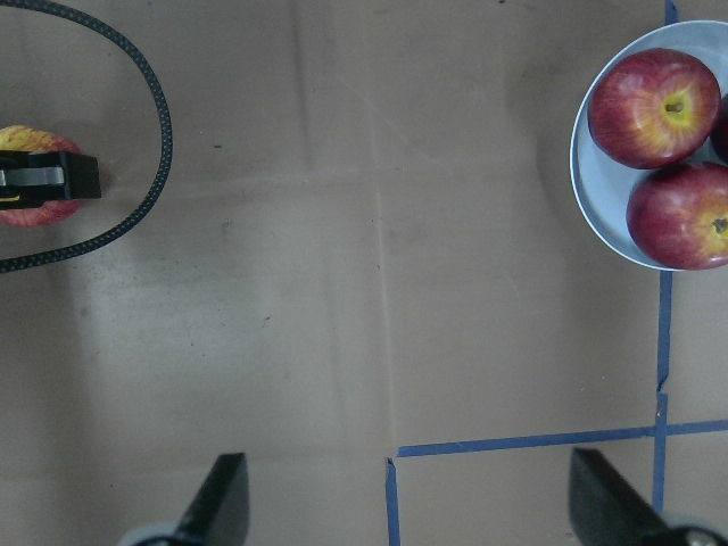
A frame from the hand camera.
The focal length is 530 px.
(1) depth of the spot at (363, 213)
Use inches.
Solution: About 16.4 in.
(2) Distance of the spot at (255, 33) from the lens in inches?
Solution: About 15.4 in.
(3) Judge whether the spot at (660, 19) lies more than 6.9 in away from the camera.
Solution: Yes.
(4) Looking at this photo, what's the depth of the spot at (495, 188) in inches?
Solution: About 16.3 in.
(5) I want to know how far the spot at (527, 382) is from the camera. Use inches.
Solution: About 17.6 in.
